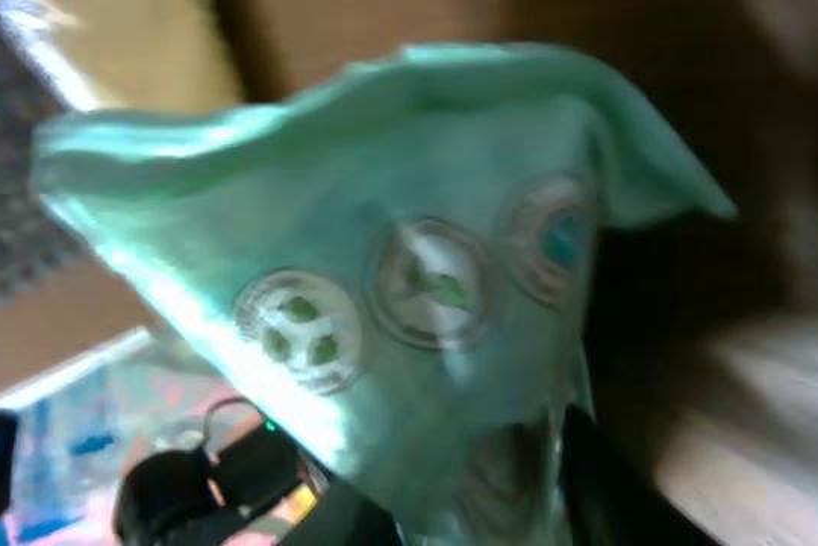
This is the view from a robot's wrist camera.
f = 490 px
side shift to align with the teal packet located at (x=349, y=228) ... 0.016 m left.
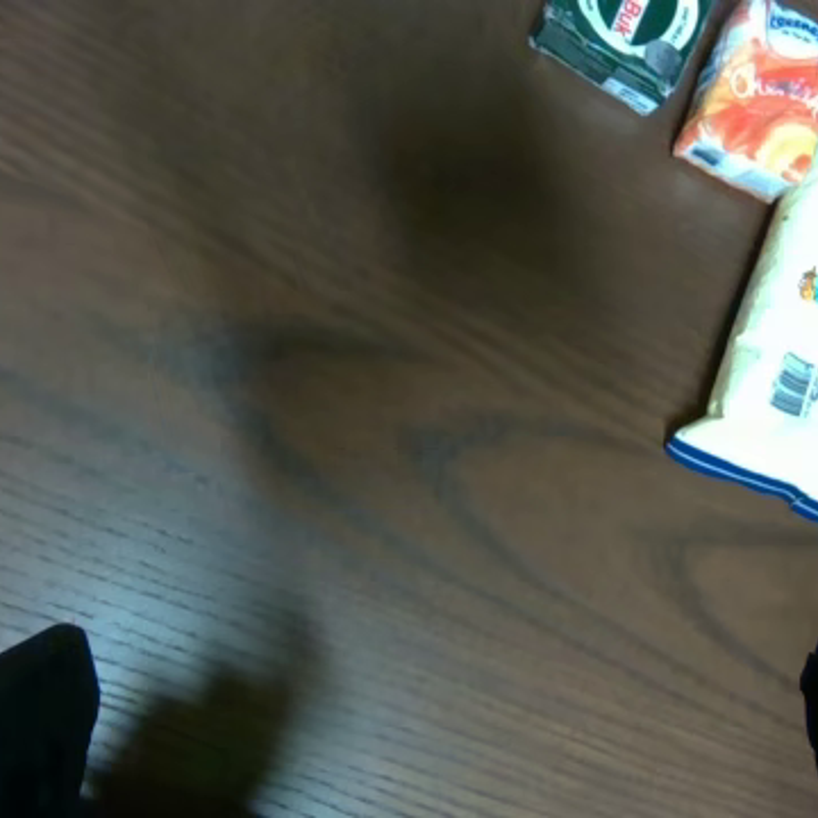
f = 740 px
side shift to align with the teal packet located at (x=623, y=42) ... 0.072 m right.
